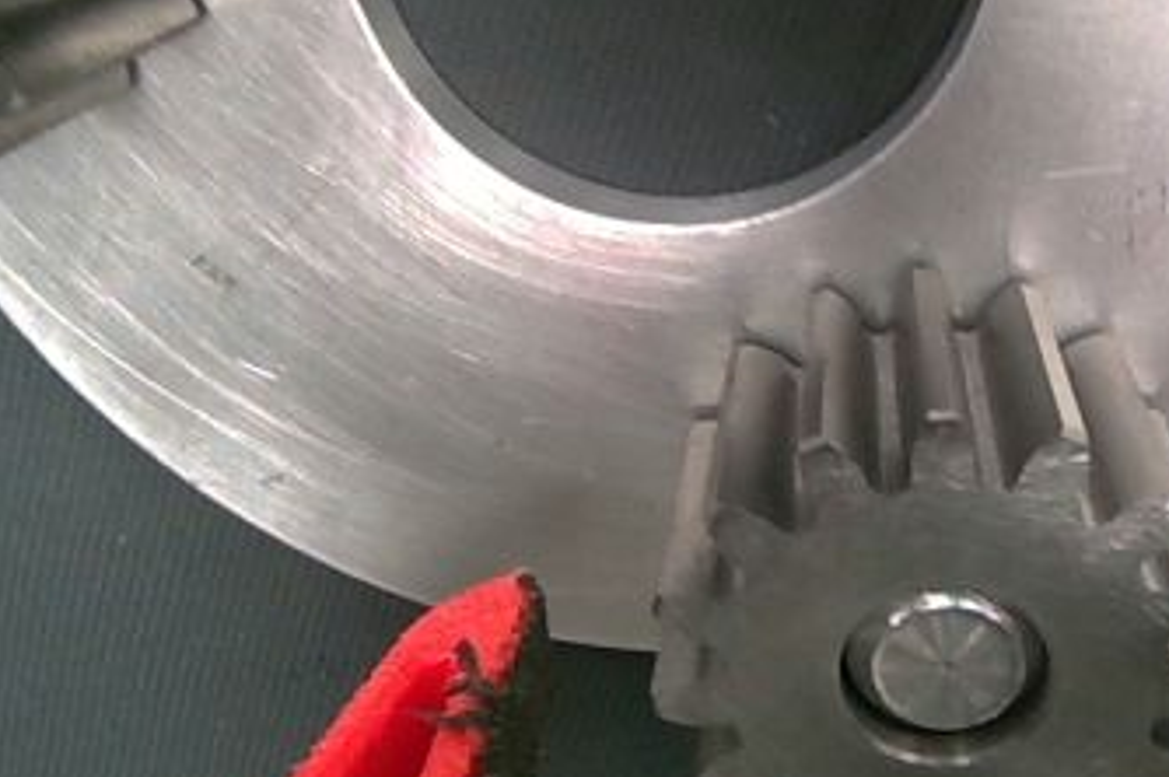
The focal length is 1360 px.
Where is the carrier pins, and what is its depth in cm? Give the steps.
Pixel: (925, 663)
Endpoints: (845, 665), (1041, 665)
Apparent size = 1041 - 845 = 196 px
Actual size ≈ 1.3 cm
Depth = focal length * actual size / apparent size = 1360 * 1.3 / 196 = 9.0 cm
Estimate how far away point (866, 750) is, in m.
0.09
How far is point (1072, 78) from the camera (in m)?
0.11
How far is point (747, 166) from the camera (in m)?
0.12
